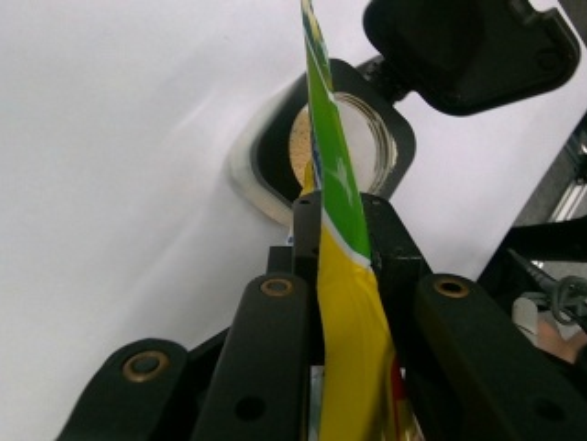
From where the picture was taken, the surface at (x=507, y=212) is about 34.6 centimetres away.
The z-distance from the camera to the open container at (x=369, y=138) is 20.9 centimetres.
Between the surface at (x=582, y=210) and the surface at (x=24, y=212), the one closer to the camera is the surface at (x=24, y=212).
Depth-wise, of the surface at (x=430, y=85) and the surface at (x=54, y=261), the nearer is the surface at (x=430, y=85).
